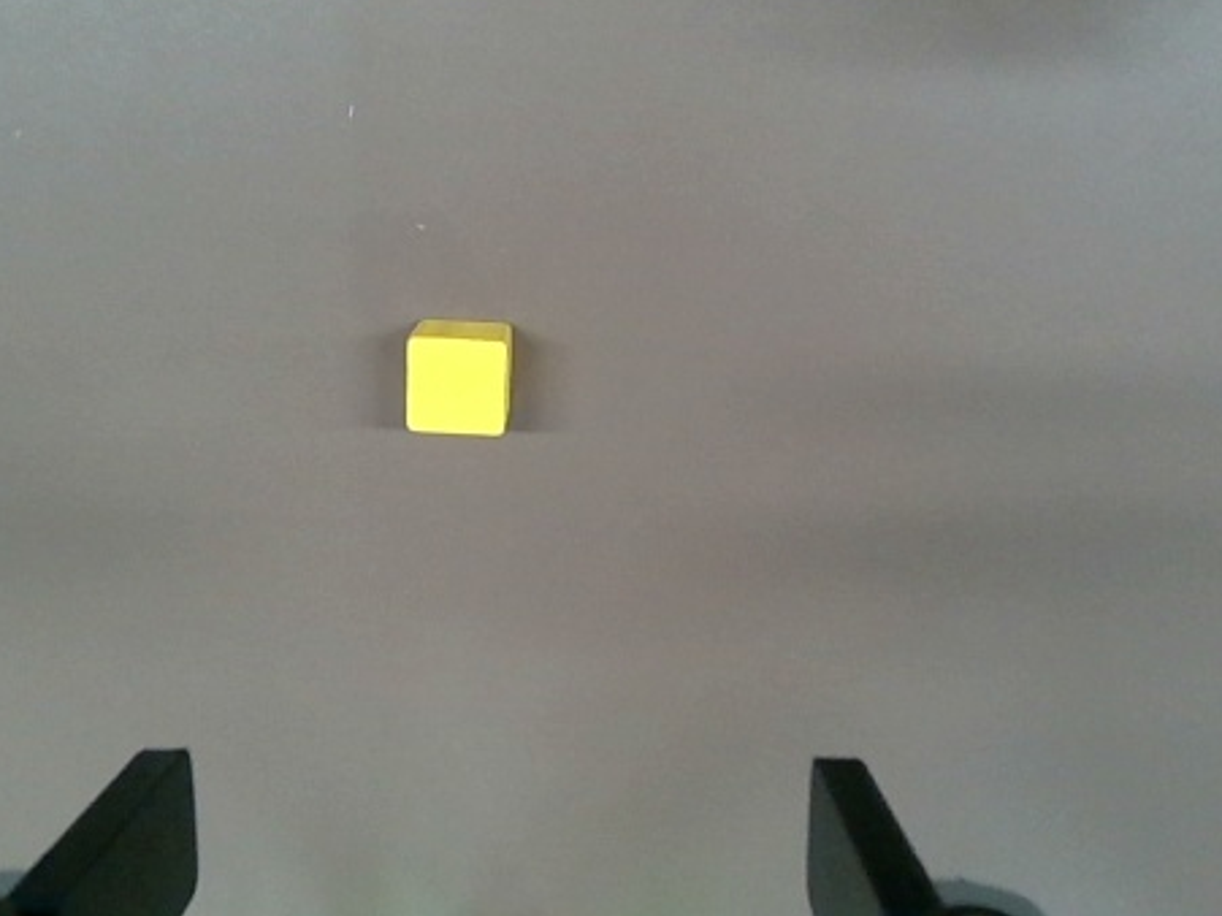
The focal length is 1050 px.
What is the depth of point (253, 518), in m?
0.598
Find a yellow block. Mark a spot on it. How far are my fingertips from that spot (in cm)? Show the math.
Where the fingertips would meet: at (512, 784), depth ≈ 16.4 cm
Yellow block: at (456, 359), depth ≈ 52.1 cm
Forward = object depth − fingertip depth = 52.1 − 16.4 = 35.7 cm
Right of the fingertips ≈ -5.1 cm
Down from the fingertips ≈ -8.1 cm
Total distance = √(forward² + right² + down²) = √(35.7² + (-5.1)² + (-8.1)²) = 37.0 cm
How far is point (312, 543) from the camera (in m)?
0.602
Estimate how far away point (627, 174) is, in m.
0.548
